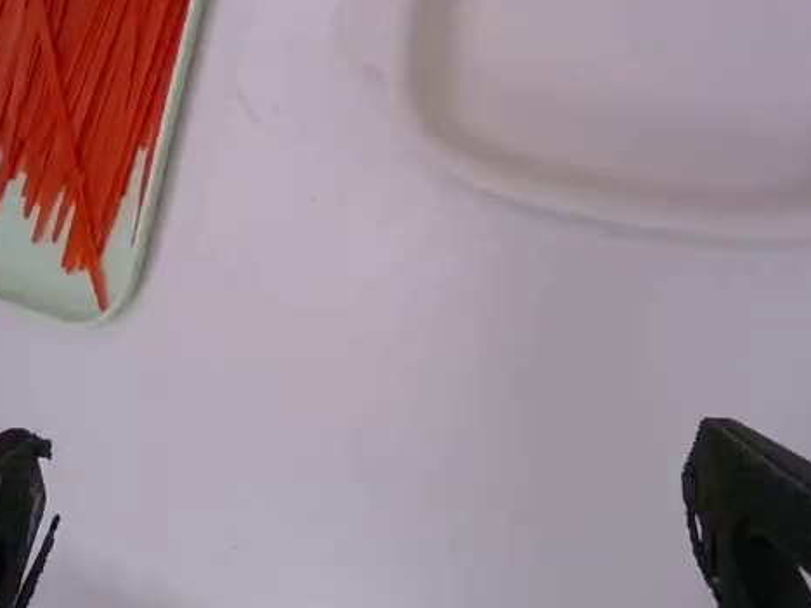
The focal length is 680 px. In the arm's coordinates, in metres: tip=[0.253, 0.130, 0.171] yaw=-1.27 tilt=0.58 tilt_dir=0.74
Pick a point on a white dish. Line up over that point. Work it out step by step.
White dish: at (640, 215)
Where the gripper would land: (498, 323)
Offset right in the image ≈ 0.055 m
Offset up in the image ≈ 0.043 m
Image right, in the arm's axes = (cos(yaw), sin(yaw)) = (cos(-1.27), sin(-1.27)) = (0.296, -0.955)
Image up, in the arm's axes = (-sin(yaw), cos(yaw)) = (0.955, 0.296)
Move = offset right × image right + offset up × image up = 0.055 × (0.296, -0.955) + 0.043 × (0.955, 0.296) = (0.057, -0.040) m
Goal = tip + move = (0.253, 0.130) + (0.057, -0.040) = (0.310, 0.090) m
Length of the move = √(0.057² + (-0.040)²) = 0.070 m
Lined up to begin with (within 0.02 m)? 0.070 ≥ 0.02, so no
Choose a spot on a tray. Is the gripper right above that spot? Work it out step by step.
Tray: at (18, 267)
Where the gripper would land: (498, 323)
Offset right in the image ≈ -0.249 m
Offset up in the image ≈ 0.026 m
Image right, in the arm's axes = (cos(yaw), sin(yaw)) = (cos(-1.27), sin(-1.27)) = (0.296, -0.955)
Image up, in the arm's axes = (-sin(yaw), cos(yaw)) = (0.955, 0.296)
Move = offset right × image right + offset up × image up = -0.249 × (0.296, -0.955) + 0.026 × (0.955, 0.296) = (-0.049, 0.245) m
Goal = tip + move = (0.253, 0.130) + (-0.049, 0.245) = (0.204, 0.375) m
Length of the move = √((-0.049)² + 0.245²) = 0.250 m
Lined up (within 0.02 m)? 0.250 ≥ 0.02, so no
